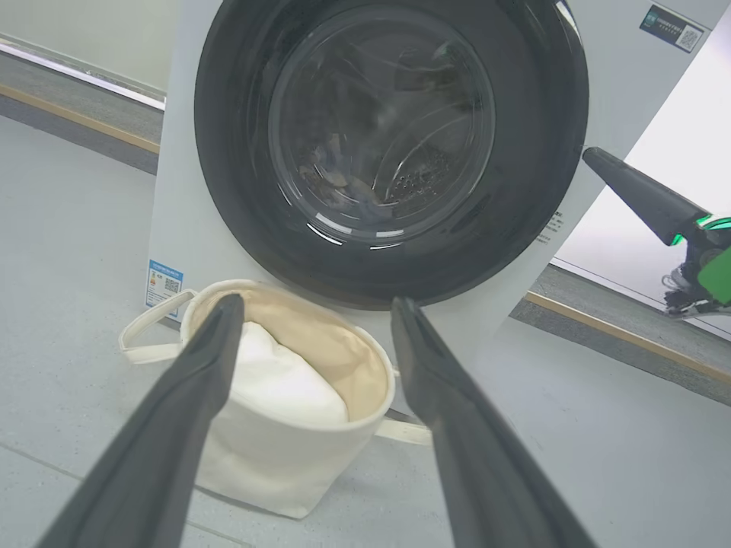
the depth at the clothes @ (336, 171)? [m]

0.580 m.

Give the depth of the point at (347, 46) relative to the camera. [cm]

47.6 cm.

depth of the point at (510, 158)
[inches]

19.0 in.

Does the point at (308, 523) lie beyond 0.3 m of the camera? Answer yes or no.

Yes.

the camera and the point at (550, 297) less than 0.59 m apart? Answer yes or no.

No.

